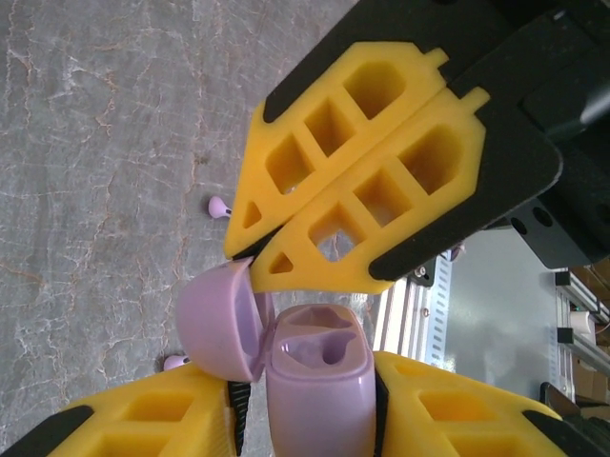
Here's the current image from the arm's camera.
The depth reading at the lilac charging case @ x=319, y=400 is 6.3 centimetres.
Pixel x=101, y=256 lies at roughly 23.7 centimetres from the camera.
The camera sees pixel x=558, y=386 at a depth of 67.1 centimetres.
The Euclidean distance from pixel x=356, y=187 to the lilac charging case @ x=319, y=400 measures 4.1 centimetres.
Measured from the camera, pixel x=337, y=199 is 7.9 centimetres away.
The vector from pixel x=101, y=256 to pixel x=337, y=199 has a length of 20.9 centimetres.
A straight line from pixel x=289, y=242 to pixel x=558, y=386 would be 80.2 centimetres long.
